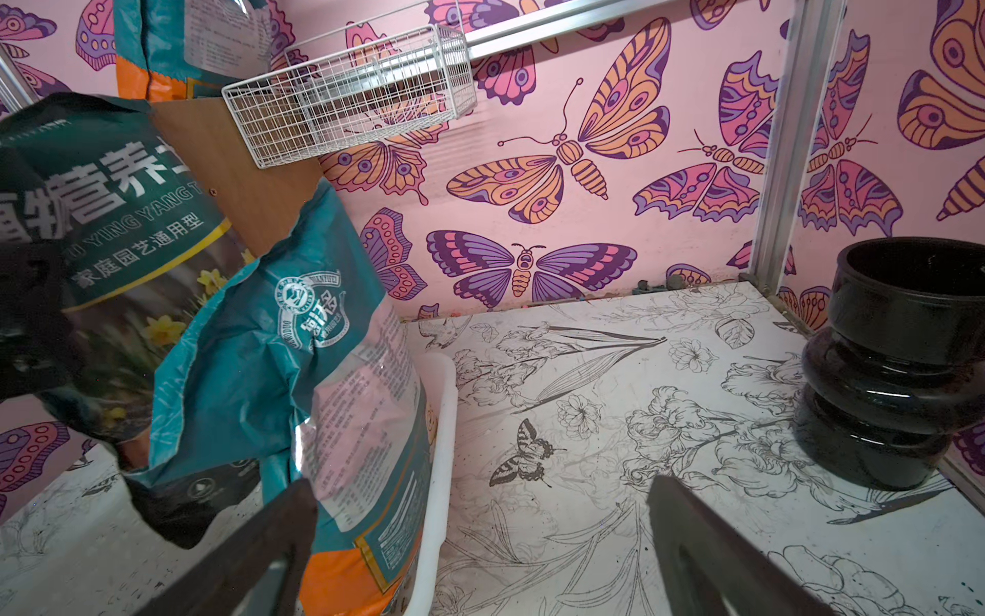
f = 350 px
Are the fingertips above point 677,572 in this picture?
Yep.
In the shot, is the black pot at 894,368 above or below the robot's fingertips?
Above.
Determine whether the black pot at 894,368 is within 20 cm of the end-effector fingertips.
Nope.
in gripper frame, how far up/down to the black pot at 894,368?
7.0 cm down.
